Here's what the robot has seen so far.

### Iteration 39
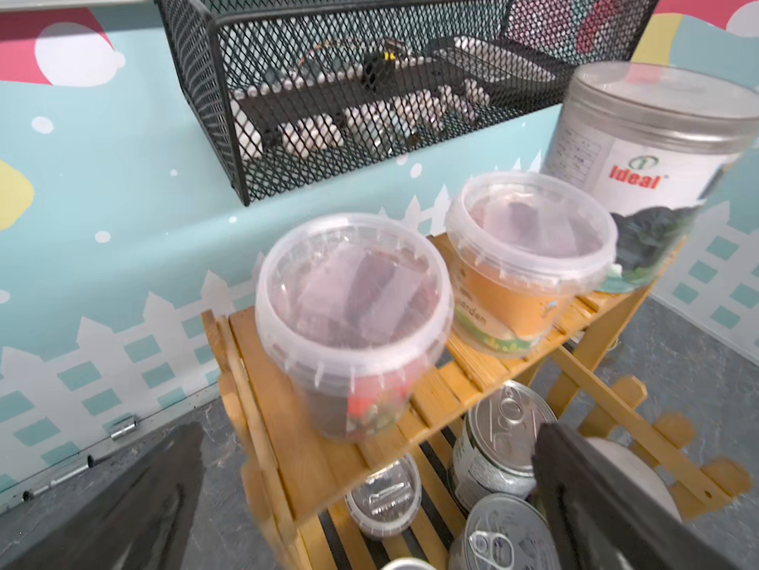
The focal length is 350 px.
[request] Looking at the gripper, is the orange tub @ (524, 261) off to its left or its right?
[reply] right

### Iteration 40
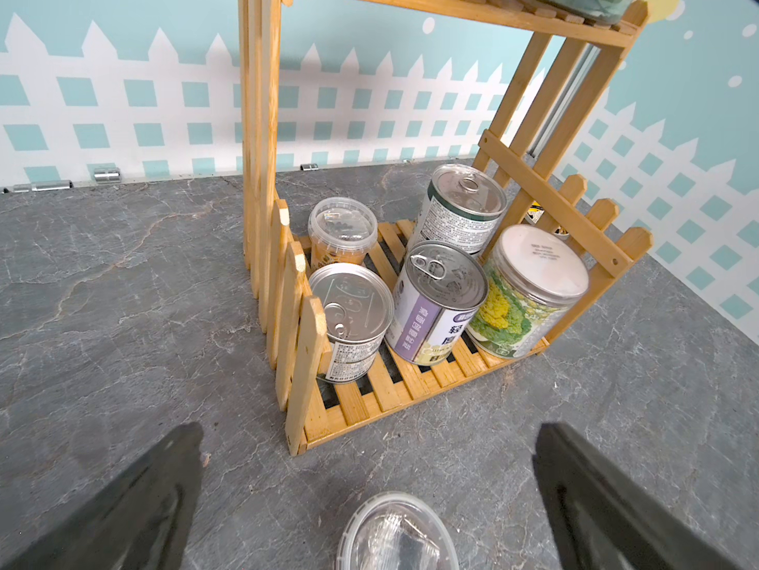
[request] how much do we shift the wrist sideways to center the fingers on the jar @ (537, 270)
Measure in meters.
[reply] right 0.149 m
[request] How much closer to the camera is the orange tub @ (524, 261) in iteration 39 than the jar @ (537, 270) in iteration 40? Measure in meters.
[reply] 0.171 m
